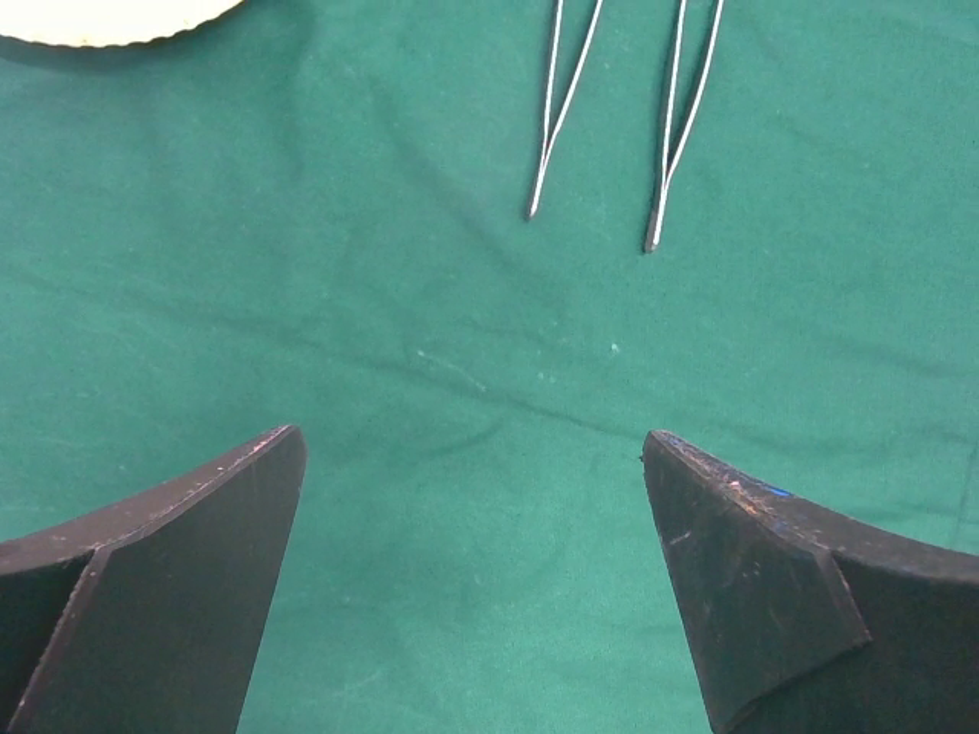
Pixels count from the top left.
[request] how far forward must the claw go to be level with the cloth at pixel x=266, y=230
A rough figure will do. Spell it out.
[reply] Eleven centimetres
[request] With respect to the gripper, is the cloth located on the left or on the right?
[reply] Left
